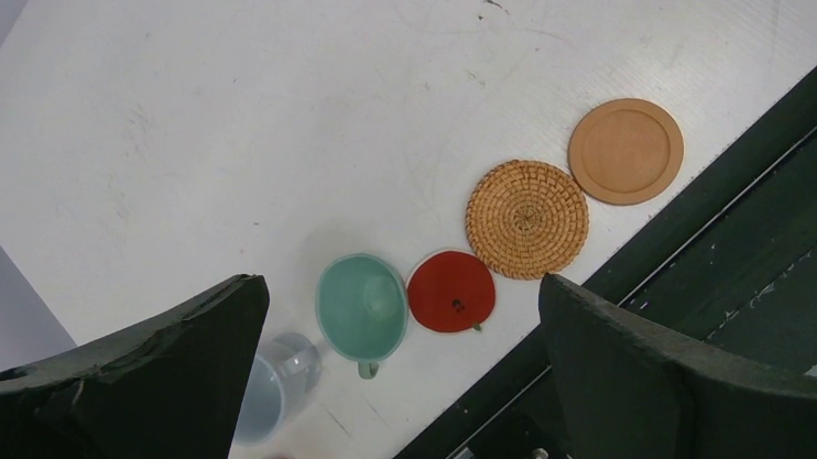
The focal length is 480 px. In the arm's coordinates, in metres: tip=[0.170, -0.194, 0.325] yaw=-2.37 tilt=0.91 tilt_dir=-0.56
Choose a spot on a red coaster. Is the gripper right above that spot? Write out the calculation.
Red coaster: at (451, 291)
Going straight down, the gripper lands at: (496, 245)
Gap right in the picture ~ -0.042 m
Gap up in the picture ~ -0.044 m
Picture right, in the arm's axes = (cos(yaw), sin(yaw)) = (cos(-2.37), sin(-2.37)) = (-0.717, -0.697)
Picture up, in the arm's axes = (-sin(yaw), cos(yaw)) = (0.697, -0.717)
Move = gap right * picture right + gap up * picture up = -0.042 * (-0.717, -0.697) + (-0.044) * (0.697, -0.717) = (-0.001, 0.061) m
New position = tip + move = (0.170, -0.194) + (-0.001, 0.061) = (0.169, -0.133) m
Distance to move = sqrt((-0.001)**2 + 0.061**2) = 0.061 m
Lined up (within 0.02 m)? 0.061 >= 0.02, so no
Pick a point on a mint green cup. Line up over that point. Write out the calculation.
Mint green cup: at (363, 304)
Going straight down, the gripper lands at: (496, 245)
Gap right in the picture ~ -0.129 m
Gap up in the picture ~ -0.060 m
Picture right, in the arm's axes = (cos(yaw), sin(yaw)) = (cos(-2.37), sin(-2.37)) = (-0.717, -0.697)
Picture up, in the arm's axes = (-sin(yaw), cos(yaw)) = (0.697, -0.717)
Move = gap right * picture right + gap up * picture up = -0.129 * (-0.717, -0.697) + (-0.060) * (0.697, -0.717) = (0.051, 0.133) m
New position = tip + move = (0.170, -0.194) + (0.051, 0.133) = (0.221, -0.061) m
Distance to move = sqrt(0.051**2 + 0.133**2) = 0.142 m
Lined up to begin with (within 0.02 m)? 0.142 >= 0.02, so no
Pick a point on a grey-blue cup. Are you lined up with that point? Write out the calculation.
Grey-blue cup: at (282, 382)
Going straight down, the gripper lands at: (496, 245)
Gap right in the picture ~ -0.167 m
Gap up in the picture ~ -0.114 m
Picture right, in the arm's axes = (cos(yaw), sin(yaw)) = (cos(-2.37), sin(-2.37)) = (-0.717, -0.697)
Picture up, in the arm's axes = (-sin(yaw), cos(yaw)) = (0.697, -0.717)
Move = gap right * picture right + gap up * picture up = -0.167 * (-0.717, -0.697) + (-0.114) * (0.697, -0.717) = (0.040, 0.198) m
New position = tip + move = (0.170, -0.194) + (0.040, 0.198) = (0.210, 0.004) m
Distance to move = sqrt(0.040**2 + 0.198**2) = 0.202 m
Lined up (within 0.02 m)? 0.202 >= 0.02, so no
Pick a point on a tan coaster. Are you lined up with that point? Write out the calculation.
Tan coaster: at (627, 151)
Going straight down, the gripper lands at: (496, 245)
Gap right in the picture ~ 0.108 m
Gap up in the picture ~ 0.081 m
Picture right, in the arm's axes = (cos(yaw), sin(yaw)) = (cos(-2.37), sin(-2.37)) = (-0.717, -0.697)
Picture up, in the arm's axes = (-sin(yaw), cos(yaw)) = (0.697, -0.717)
Move = gap right * picture right + gap up * picture up = 0.108 * (-0.717, -0.697) + 0.081 * (0.697, -0.717) = (-0.021, -0.133) m
New position = tip + move = (0.170, -0.194) + (-0.021, -0.133) = (0.149, -0.327) m
Distance to move = sqrt((-0.021)**2 + (-0.133)**2) = 0.135 m
Lined up (within 0.02 m)? 0.135 >= 0.02, so no
